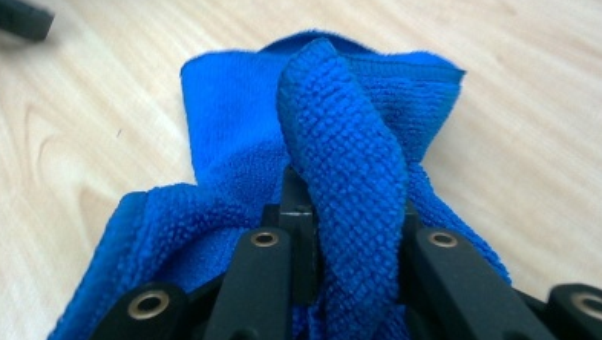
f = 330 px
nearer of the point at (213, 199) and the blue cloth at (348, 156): the blue cloth at (348, 156)
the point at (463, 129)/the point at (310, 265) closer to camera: the point at (310, 265)
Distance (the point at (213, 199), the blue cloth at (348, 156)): 6.2 cm
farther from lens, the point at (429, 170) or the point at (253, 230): the point at (429, 170)
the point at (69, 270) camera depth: 14.0 cm
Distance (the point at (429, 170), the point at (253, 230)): 11.7 cm
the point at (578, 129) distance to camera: 17.6 cm
